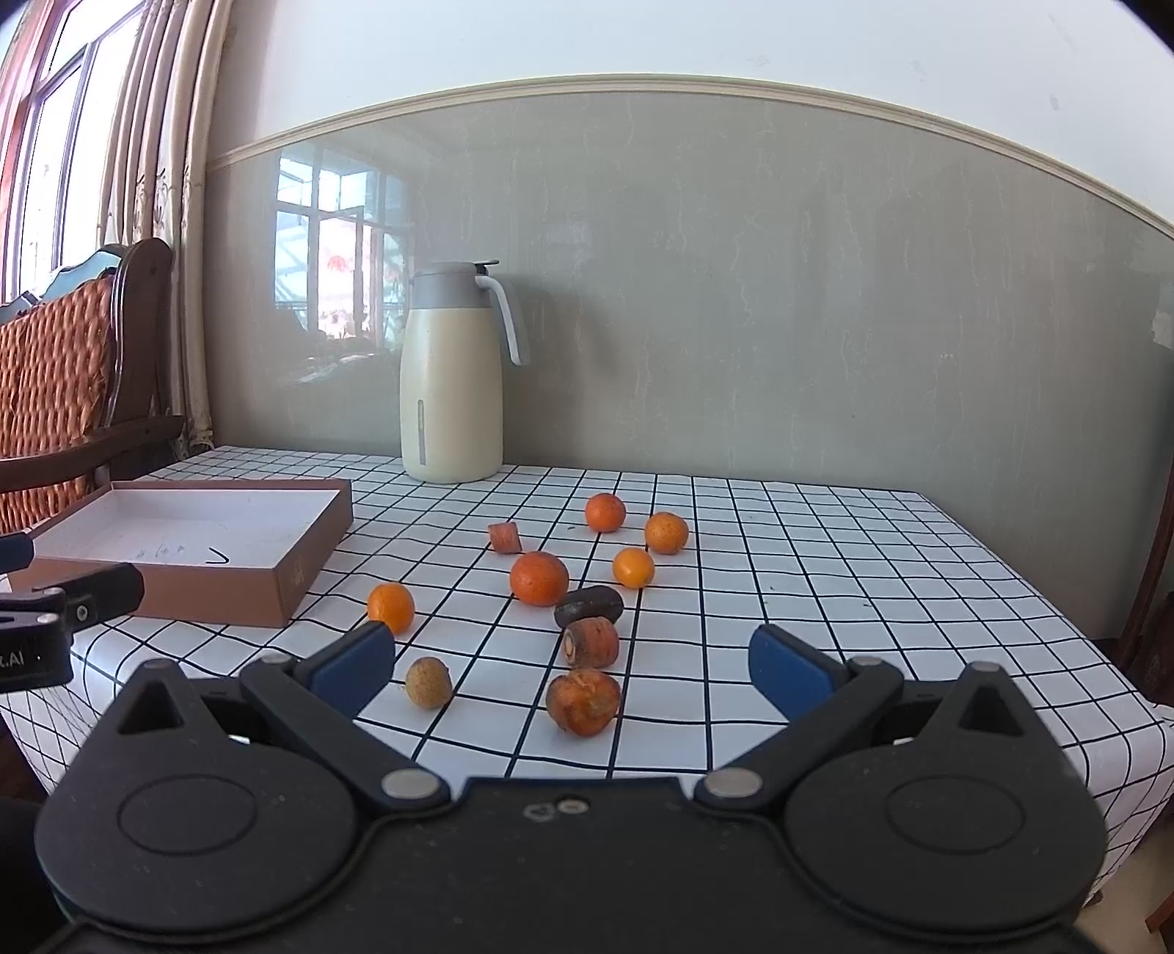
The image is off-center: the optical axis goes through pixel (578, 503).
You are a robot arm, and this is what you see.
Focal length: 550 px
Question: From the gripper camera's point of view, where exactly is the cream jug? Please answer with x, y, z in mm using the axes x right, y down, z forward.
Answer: (-149, -132, 644)

